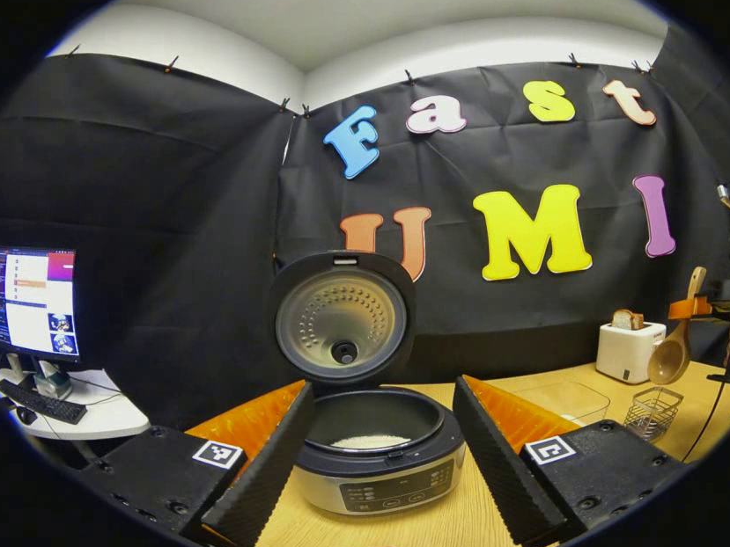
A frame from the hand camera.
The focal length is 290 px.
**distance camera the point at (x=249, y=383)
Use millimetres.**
839 mm

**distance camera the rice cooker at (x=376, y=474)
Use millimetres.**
189 mm

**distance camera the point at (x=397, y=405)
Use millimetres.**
372 mm

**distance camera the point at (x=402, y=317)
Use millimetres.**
407 mm

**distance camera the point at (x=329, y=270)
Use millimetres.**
351 mm

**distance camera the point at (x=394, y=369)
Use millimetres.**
419 mm

